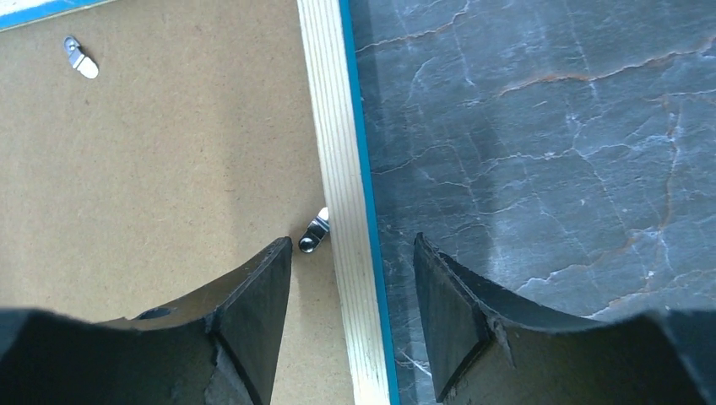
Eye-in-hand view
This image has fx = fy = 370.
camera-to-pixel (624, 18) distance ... 5.1 inches
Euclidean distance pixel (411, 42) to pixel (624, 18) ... 3.0 inches
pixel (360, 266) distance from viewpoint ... 5.6 inches
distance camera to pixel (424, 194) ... 5.9 inches
